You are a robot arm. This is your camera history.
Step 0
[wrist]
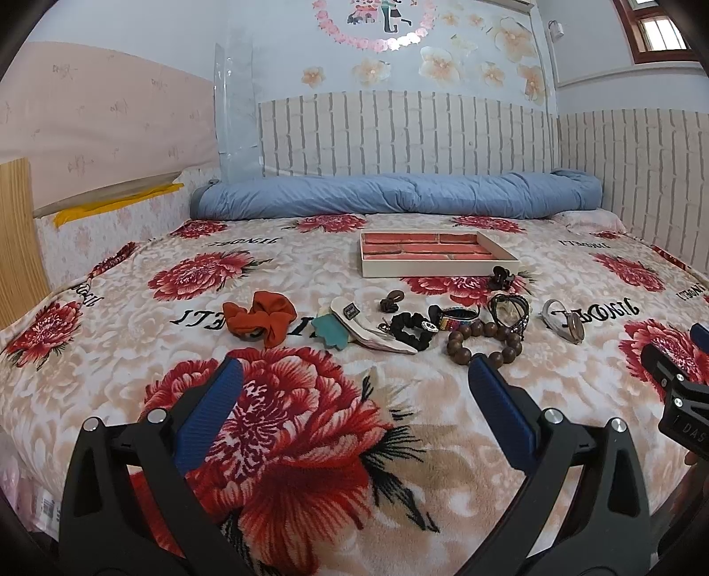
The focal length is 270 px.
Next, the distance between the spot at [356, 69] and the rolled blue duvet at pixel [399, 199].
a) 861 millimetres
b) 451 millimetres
a
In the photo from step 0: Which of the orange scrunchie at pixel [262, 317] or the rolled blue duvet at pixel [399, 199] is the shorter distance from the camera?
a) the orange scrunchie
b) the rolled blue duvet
a
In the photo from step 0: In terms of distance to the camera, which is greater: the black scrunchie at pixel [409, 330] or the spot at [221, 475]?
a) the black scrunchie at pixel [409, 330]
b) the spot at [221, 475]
a
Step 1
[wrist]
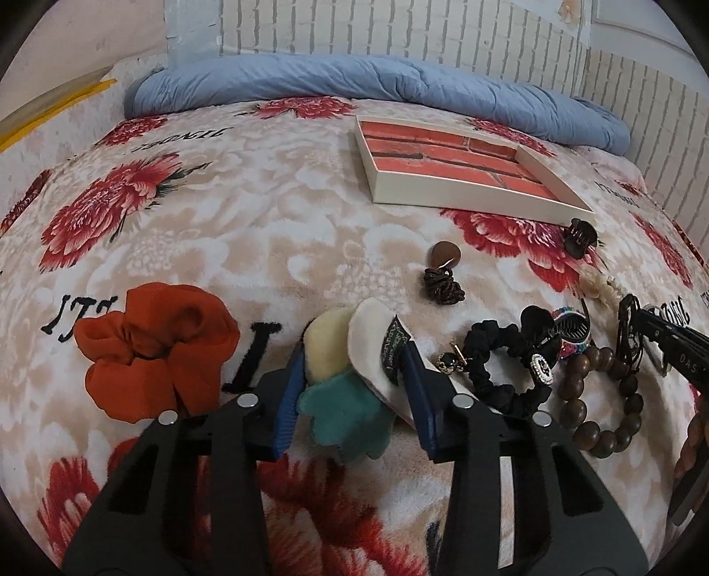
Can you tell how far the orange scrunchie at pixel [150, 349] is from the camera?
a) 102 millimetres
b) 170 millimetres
a
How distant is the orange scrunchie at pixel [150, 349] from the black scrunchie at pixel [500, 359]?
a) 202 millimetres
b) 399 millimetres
a
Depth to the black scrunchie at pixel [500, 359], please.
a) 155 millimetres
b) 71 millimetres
a
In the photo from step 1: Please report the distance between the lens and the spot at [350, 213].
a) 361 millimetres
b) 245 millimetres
b
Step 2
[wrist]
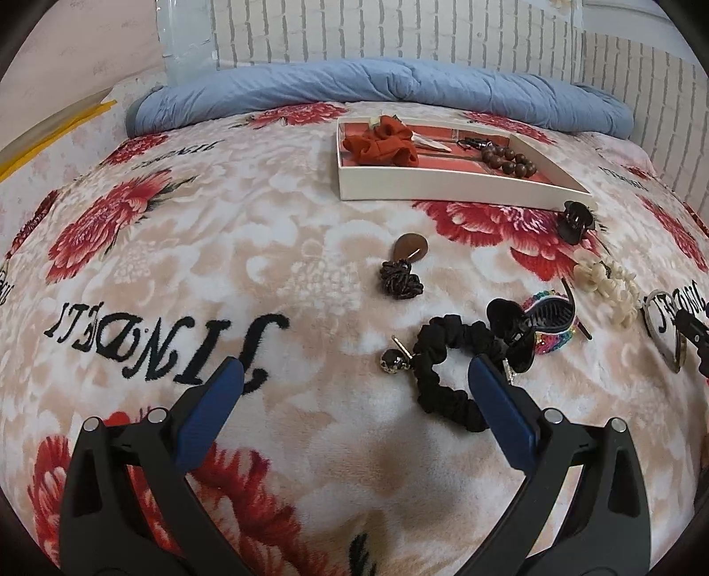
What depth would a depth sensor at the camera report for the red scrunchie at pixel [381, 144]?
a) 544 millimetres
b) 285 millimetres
b
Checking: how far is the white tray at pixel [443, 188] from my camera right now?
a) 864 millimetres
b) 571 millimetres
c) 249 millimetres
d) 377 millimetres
c
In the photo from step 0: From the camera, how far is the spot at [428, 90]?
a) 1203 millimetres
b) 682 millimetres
a
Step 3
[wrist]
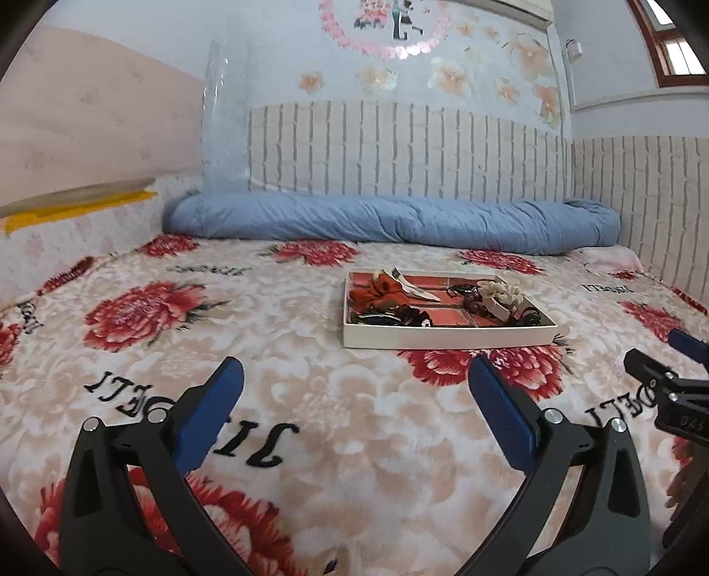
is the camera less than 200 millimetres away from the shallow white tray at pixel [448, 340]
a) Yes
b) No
b
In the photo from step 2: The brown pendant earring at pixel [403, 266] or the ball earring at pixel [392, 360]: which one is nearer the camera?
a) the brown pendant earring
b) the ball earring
b
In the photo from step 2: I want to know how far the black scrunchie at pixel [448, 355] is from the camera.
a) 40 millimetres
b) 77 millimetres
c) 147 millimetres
c
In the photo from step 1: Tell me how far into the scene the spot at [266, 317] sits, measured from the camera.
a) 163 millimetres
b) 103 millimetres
a
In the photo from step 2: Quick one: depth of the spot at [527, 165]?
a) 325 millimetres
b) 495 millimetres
a
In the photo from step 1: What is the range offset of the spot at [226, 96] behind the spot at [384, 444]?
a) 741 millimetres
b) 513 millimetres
b
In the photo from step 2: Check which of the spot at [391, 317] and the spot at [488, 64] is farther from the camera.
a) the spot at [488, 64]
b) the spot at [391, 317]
a
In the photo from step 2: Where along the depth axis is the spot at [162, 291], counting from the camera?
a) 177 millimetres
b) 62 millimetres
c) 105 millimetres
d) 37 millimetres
a
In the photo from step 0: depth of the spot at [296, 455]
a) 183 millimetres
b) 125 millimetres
a
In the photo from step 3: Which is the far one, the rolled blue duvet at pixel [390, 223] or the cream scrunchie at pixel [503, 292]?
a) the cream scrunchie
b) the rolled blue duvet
b
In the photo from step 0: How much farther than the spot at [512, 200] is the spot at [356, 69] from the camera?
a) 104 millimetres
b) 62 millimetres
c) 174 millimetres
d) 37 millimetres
c
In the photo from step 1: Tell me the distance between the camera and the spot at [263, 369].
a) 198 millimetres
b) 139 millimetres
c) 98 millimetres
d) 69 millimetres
b
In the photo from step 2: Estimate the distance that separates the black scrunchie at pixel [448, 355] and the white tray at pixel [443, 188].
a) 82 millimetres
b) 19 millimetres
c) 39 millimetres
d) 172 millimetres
d
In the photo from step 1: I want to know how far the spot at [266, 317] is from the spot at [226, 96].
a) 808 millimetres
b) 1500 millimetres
a
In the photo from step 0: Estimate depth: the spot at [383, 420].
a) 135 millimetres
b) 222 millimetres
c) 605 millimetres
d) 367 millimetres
b
